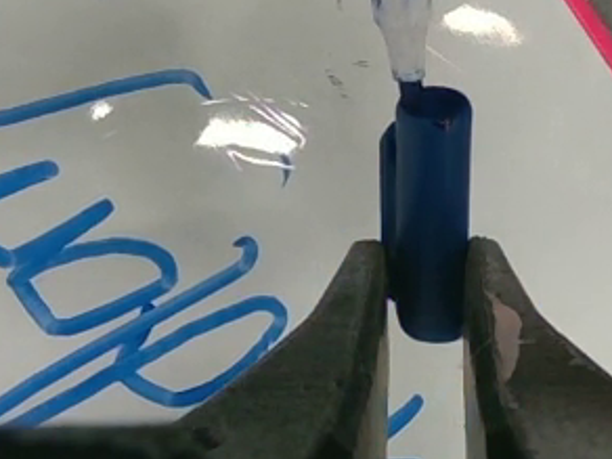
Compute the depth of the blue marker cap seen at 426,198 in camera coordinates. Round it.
0.13 m
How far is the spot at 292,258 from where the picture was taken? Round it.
0.20 m
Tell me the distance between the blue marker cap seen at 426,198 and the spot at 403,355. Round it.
0.09 m
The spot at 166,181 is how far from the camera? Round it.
0.20 m
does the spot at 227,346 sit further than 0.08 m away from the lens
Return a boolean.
True
